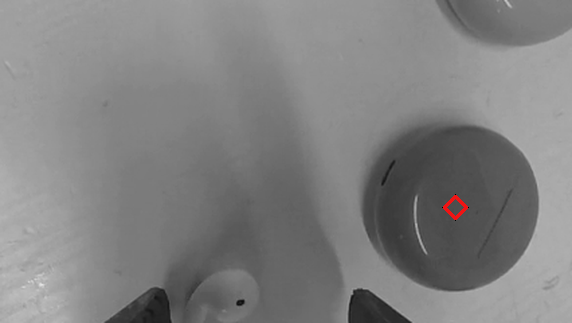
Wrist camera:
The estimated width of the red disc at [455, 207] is 0.047 m.
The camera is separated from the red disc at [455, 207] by 0.145 m.
